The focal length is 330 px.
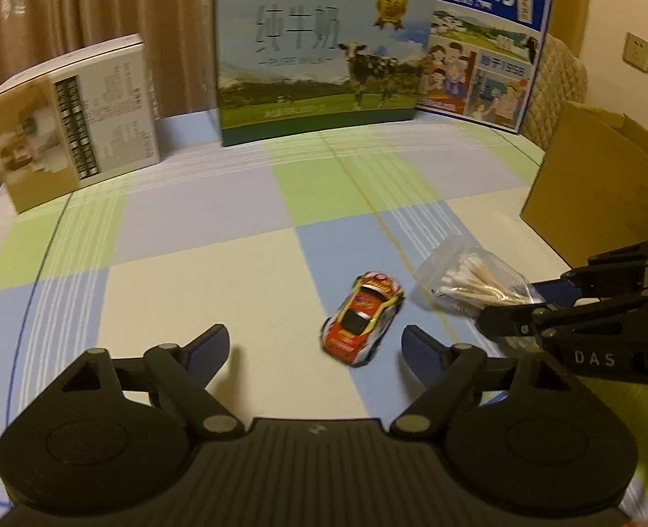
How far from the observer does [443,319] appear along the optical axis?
0.20m

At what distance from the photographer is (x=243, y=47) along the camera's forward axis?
0.26m

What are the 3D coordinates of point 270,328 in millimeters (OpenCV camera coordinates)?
(-31, 38, 187)

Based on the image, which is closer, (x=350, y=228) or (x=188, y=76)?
(x=350, y=228)

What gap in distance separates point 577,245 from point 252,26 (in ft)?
1.18

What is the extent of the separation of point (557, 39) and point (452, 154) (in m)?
0.56

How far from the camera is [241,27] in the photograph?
0.25 m

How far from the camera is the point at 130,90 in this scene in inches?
9.31

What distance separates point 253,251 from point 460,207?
0.627 feet

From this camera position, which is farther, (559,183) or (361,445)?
(559,183)

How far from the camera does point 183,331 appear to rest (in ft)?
0.59

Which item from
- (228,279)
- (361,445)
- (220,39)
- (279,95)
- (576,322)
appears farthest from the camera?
(279,95)

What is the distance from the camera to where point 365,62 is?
0.33 meters

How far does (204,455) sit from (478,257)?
206 mm

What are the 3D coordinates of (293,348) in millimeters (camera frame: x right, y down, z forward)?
(-17, 47, 179)

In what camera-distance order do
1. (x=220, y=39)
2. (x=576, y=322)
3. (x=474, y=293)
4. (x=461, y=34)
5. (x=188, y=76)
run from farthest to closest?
(x=188, y=76), (x=461, y=34), (x=220, y=39), (x=474, y=293), (x=576, y=322)

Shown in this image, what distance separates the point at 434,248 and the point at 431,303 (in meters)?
0.06

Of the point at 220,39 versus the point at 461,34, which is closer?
the point at 220,39

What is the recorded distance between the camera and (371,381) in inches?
6.62

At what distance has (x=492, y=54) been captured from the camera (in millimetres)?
371

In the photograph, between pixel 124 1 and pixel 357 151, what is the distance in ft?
3.65

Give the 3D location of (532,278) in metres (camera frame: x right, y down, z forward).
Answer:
(0.169, 0.013, 0.229)

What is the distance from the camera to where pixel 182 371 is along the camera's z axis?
83 millimetres
